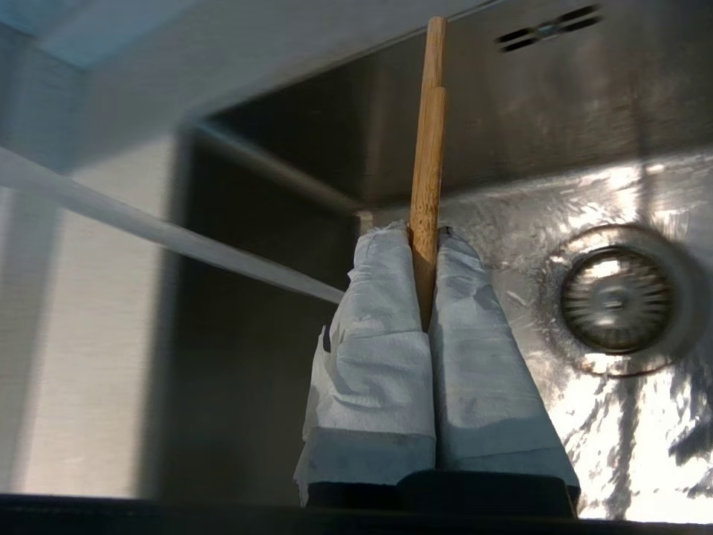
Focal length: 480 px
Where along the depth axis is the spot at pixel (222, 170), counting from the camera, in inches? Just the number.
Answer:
15.0
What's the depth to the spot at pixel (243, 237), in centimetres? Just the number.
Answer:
39.1
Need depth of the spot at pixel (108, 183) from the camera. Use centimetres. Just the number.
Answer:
40.7
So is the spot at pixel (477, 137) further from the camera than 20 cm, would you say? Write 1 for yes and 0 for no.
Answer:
1
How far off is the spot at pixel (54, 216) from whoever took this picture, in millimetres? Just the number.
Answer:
440
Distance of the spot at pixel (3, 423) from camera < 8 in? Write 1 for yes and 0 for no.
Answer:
0
